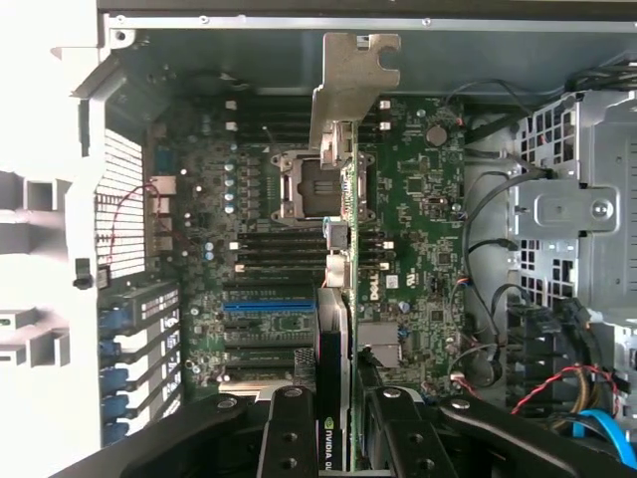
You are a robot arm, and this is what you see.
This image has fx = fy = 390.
Can you tell whether the silver bracket at (553, 209) is broader than 7 centimeters? -> no
how long is the thing, the silver bracket at (553, 209)
Measure in cm. Roughly is fine. Just the number. -> 9
What's the z-distance of the silver bracket at (553, 209) from the camera, in cm? Roughly is fine. Just the number. -> 32
